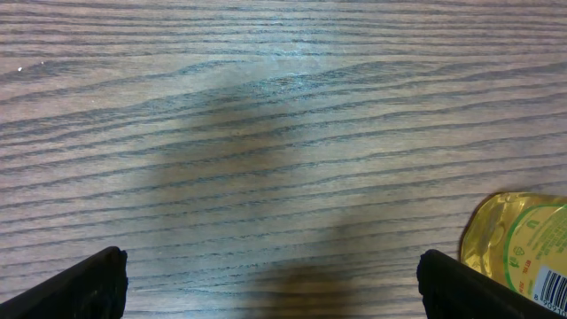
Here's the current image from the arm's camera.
Q1. If the robot was trying to centre the small barcode at (x=552, y=289), did its aim overshoot to the left?
A1. yes

Q2. With y measured upward from the image's bottom edge, which of the bottle at (x=515, y=238) or the small barcode at (x=552, y=289) comes first when sorting by y descending?
A2. the bottle

